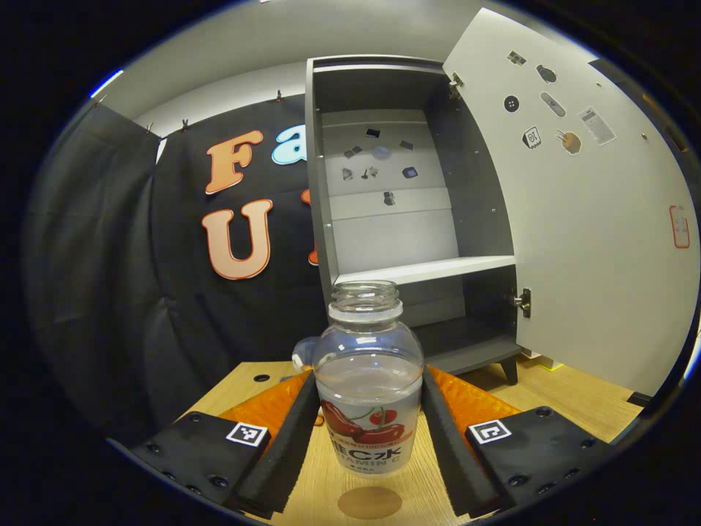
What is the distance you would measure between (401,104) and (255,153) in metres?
0.633

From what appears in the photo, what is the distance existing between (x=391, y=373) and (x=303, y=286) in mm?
764

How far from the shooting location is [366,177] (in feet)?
2.169

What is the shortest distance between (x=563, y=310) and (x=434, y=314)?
1.341 feet

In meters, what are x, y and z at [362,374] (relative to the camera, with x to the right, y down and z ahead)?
(0.005, 0.059, 0.100)

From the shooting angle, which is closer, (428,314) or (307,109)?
(307,109)

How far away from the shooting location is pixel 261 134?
86.5 centimetres

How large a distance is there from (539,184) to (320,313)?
2.574 feet

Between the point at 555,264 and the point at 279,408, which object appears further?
the point at 555,264

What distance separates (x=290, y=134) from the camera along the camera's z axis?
0.868m

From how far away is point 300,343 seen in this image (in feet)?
1.440

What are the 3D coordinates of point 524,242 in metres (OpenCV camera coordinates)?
(0.307, -0.043, 0.336)

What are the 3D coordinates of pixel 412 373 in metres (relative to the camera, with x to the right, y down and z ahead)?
(0.030, 0.063, 0.104)

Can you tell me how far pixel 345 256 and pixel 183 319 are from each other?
782 mm

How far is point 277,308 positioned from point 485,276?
2.306 feet

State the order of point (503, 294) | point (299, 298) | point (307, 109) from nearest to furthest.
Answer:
point (307, 109), point (503, 294), point (299, 298)

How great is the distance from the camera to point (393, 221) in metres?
0.653

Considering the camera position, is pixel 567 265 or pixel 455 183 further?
pixel 455 183

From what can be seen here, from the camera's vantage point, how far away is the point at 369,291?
114 mm

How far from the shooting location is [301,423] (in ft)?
0.280

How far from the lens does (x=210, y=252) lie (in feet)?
2.769

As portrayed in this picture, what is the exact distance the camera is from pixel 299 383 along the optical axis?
0.118 metres

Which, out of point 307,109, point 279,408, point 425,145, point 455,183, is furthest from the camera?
point 425,145
